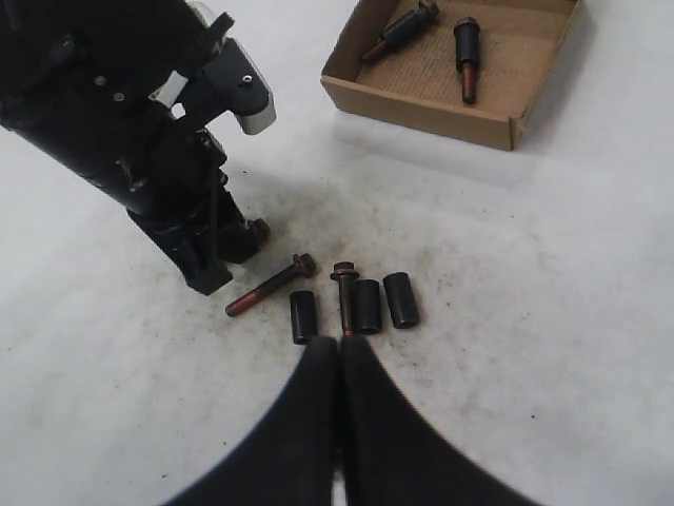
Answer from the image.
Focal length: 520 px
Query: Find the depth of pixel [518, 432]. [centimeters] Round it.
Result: That's 30cm.
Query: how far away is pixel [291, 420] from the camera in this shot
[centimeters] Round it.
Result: Roughly 8cm.
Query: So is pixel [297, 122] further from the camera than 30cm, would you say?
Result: Yes
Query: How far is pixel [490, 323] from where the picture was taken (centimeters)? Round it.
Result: Pixel [490, 323] sits about 33cm away.
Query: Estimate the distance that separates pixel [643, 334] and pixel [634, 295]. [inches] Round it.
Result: Around 1in, point to point.
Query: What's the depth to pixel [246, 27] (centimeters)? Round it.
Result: I'd estimate 51cm.
